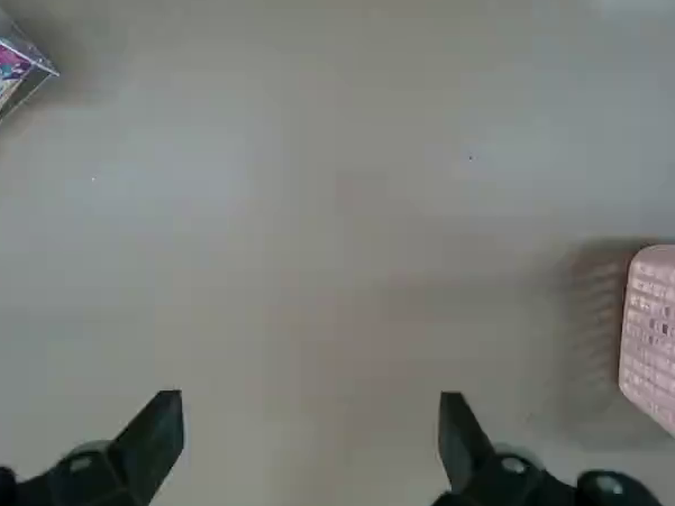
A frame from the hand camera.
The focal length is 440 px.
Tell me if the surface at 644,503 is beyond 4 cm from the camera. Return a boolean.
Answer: True
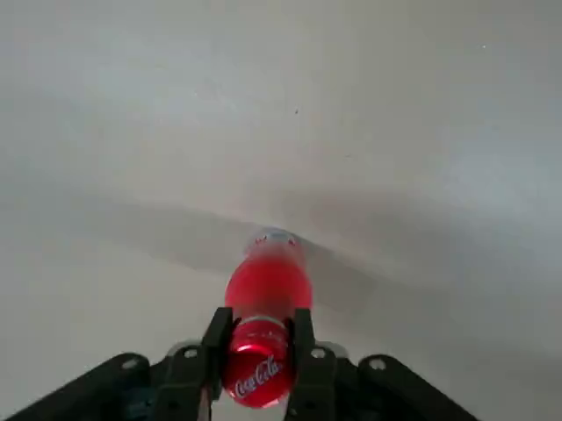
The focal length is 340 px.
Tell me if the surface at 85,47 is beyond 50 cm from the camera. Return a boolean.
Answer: False
